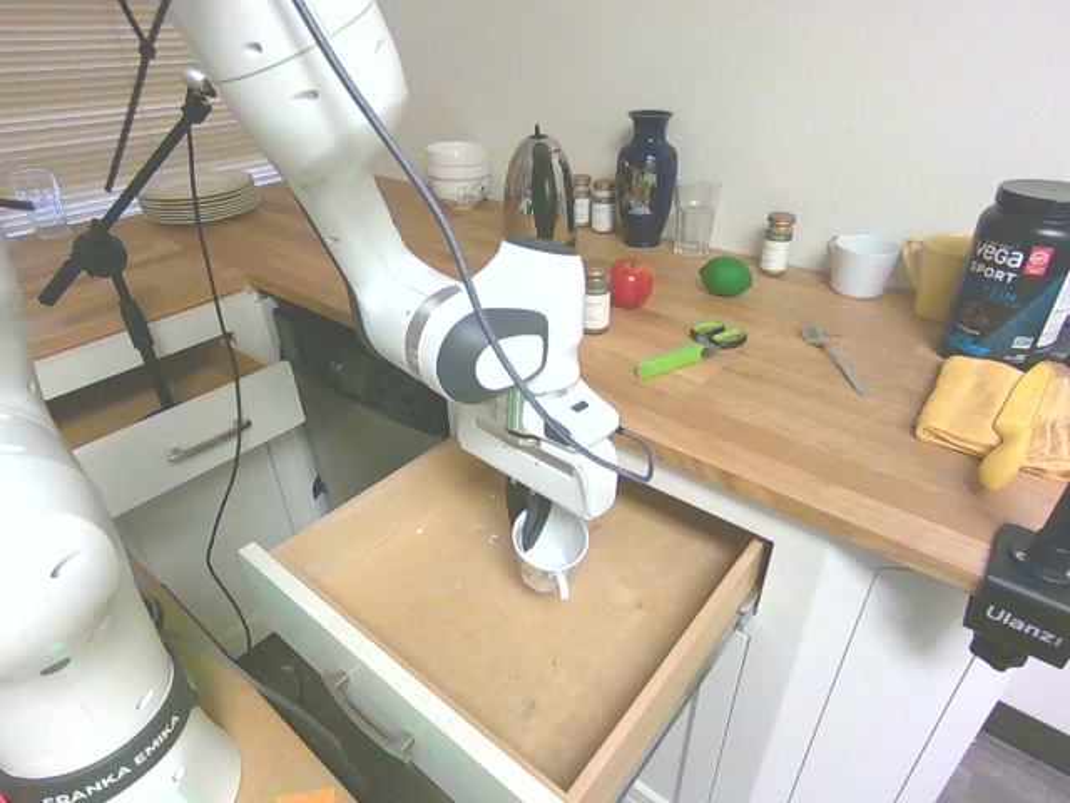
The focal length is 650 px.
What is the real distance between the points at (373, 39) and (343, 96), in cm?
3.8
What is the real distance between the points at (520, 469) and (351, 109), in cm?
39.6
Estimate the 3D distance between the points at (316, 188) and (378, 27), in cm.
11.3
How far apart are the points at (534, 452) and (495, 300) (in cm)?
18.8
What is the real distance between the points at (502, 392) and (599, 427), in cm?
10.9
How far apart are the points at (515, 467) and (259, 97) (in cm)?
42.2
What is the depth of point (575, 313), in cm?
58.8
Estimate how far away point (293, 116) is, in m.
0.370
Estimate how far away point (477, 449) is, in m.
0.721
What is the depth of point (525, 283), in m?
0.550
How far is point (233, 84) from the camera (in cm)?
36.3
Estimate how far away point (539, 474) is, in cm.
66.1
